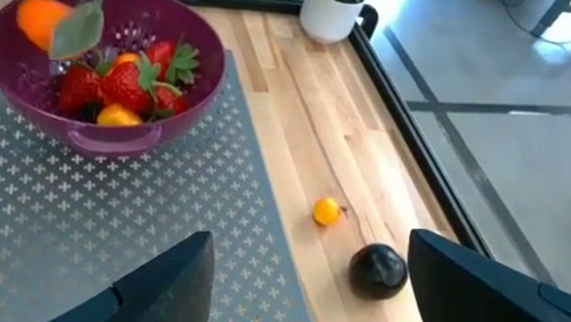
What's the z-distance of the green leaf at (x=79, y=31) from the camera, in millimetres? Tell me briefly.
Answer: The depth of the green leaf at (x=79, y=31) is 289 millimetres.
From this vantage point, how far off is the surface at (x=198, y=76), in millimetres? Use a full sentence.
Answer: Relative to the camera, the surface at (x=198, y=76) sits at a depth of 334 millimetres.
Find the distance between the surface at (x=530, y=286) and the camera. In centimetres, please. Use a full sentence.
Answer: In camera coordinates, the surface at (x=530, y=286) has a depth of 7.3 centimetres.
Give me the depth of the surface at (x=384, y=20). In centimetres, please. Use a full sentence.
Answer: Relative to the camera, the surface at (x=384, y=20) sits at a depth of 266.6 centimetres.
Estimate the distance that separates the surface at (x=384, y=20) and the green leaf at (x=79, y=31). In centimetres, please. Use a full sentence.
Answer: Measured point to point, the surface at (x=384, y=20) and the green leaf at (x=79, y=31) are 260.1 centimetres apart.
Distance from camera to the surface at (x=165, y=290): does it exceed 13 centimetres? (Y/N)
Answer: N
